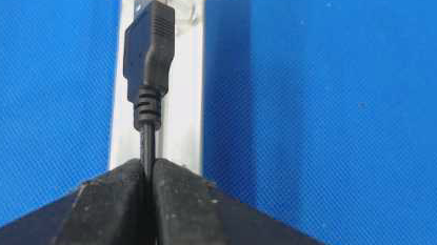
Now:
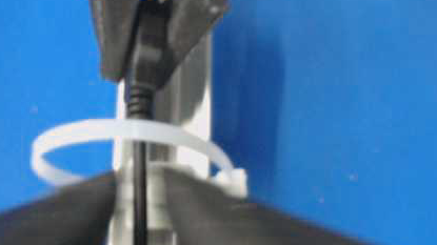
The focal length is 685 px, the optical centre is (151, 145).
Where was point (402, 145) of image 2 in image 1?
out of view
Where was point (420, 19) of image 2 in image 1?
out of view
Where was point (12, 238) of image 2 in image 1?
on the gripper
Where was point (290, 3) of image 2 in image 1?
out of view
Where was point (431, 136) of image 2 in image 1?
out of view
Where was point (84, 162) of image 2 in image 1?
out of view
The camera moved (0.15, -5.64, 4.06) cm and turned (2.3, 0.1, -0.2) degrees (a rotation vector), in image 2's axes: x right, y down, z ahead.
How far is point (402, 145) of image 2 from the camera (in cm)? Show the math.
In image 1: out of view, so can't triangulate
Estimated depth ≈ 24.7 cm
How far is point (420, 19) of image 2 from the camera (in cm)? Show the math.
In image 1: out of view, so can't triangulate
Estimated depth ≈ 27.3 cm
